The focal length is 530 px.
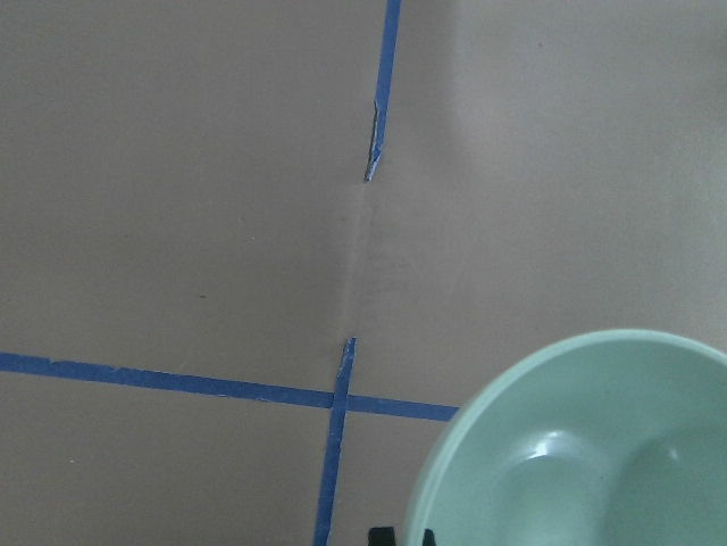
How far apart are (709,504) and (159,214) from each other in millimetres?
307

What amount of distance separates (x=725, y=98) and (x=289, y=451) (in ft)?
1.503

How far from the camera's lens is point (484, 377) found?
14.13 inches

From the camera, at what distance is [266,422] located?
32.0 centimetres

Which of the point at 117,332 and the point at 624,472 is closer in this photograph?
the point at 624,472

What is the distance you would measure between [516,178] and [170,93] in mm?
244

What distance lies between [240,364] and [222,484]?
6.9 centimetres

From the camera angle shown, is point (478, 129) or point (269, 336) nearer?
point (269, 336)

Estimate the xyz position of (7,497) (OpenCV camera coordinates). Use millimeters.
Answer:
(-192, 119, 282)

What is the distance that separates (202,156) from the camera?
33.5 centimetres

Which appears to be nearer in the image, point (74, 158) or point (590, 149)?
point (74, 158)

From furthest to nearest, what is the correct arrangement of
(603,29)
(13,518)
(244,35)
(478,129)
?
(603,29), (478,129), (244,35), (13,518)

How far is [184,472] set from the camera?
305 millimetres

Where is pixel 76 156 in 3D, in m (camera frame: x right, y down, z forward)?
(-0.173, -0.072, 0.317)

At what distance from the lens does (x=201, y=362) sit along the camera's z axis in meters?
0.316

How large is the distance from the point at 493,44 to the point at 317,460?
0.324m

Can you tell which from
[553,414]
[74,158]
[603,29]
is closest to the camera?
[553,414]

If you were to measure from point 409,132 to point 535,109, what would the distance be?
0.105 m

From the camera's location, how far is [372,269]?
35.1 centimetres

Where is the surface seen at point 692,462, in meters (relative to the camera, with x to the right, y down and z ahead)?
(0.119, 0.067, 0.191)

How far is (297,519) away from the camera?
12.43 inches

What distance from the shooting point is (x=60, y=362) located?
0.298 meters

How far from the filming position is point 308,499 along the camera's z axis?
0.319 m
